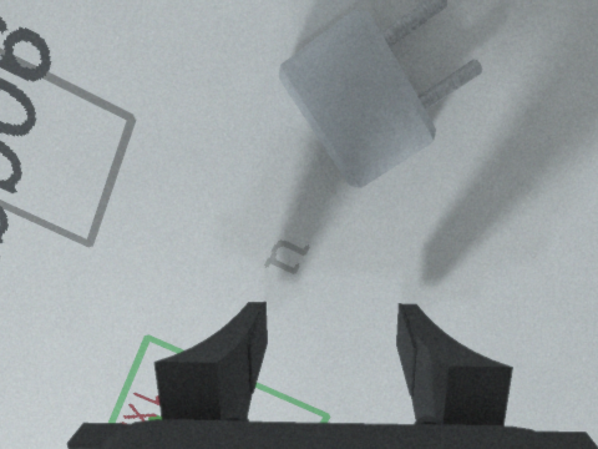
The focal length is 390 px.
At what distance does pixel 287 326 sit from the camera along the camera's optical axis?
0.458 ft

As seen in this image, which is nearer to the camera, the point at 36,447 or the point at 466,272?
the point at 466,272

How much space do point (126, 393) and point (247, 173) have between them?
3.91 inches

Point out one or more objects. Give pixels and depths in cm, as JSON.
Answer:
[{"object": "plug", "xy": [366, 92], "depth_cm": 9.9}]

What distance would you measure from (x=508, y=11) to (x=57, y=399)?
20.3 cm

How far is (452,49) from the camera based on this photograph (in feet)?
0.35

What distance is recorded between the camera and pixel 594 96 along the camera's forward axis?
0.11 meters

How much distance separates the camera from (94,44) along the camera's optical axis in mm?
118

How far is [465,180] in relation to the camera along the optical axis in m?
0.12

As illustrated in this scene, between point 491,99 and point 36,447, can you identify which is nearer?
point 491,99

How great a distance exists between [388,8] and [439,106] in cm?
3.0

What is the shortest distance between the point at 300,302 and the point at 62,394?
0.10m

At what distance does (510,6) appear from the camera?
103mm

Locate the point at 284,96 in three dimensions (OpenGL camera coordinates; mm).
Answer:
(-4, 37, -116)

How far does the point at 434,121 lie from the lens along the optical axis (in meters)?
0.11

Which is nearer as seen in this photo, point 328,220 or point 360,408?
point 328,220

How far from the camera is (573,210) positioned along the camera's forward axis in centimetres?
11.7

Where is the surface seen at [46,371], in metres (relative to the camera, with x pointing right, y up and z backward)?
(-0.095, -0.055, -0.156)
